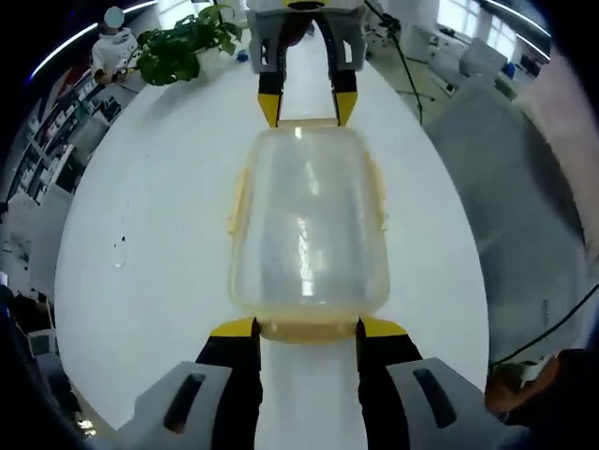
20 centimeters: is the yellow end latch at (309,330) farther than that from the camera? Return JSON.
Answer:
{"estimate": false}
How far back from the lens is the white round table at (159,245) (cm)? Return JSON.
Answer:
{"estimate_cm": 24.4}
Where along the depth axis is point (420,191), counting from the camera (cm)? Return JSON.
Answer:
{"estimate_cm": 25.2}
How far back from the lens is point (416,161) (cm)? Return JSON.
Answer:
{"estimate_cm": 27.5}
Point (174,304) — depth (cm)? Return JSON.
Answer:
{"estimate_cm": 20.8}
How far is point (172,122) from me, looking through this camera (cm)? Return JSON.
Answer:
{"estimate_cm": 38.5}
